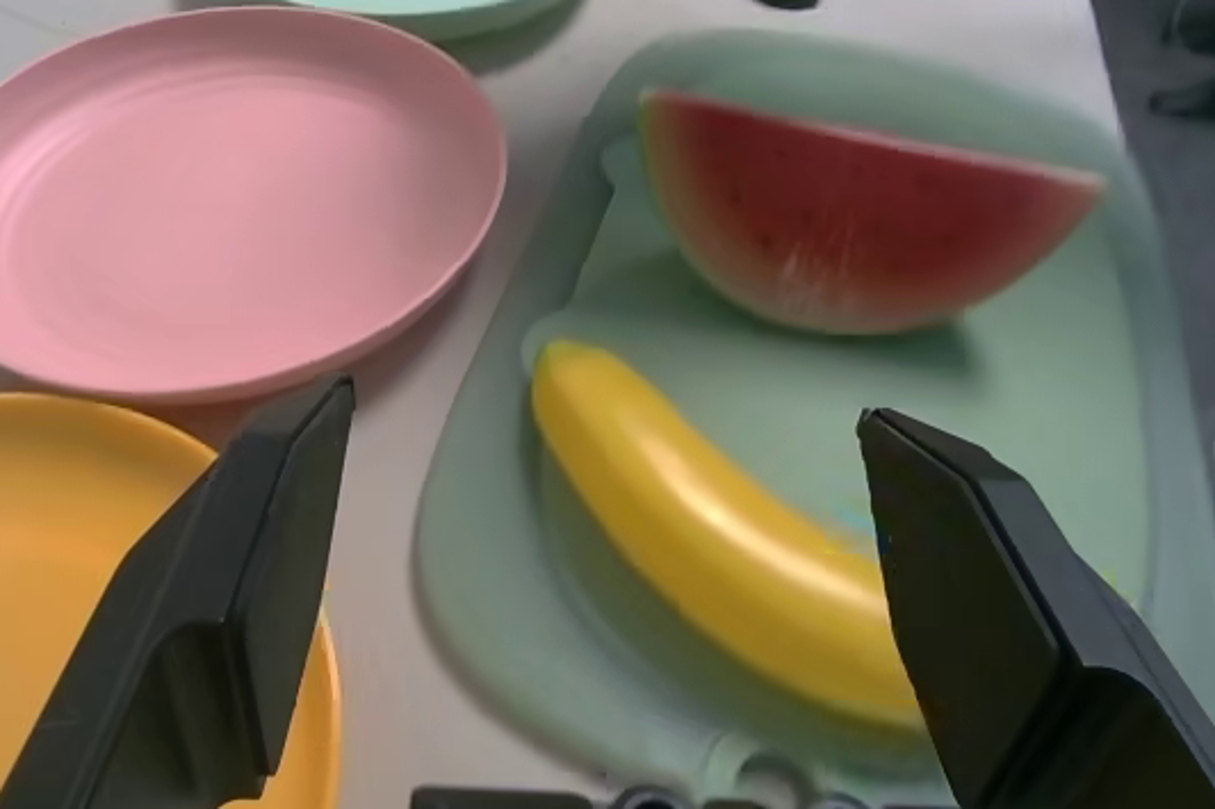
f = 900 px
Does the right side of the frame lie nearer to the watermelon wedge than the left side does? Yes
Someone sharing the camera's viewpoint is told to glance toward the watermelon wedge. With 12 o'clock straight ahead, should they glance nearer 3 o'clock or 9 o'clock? 3 o'clock
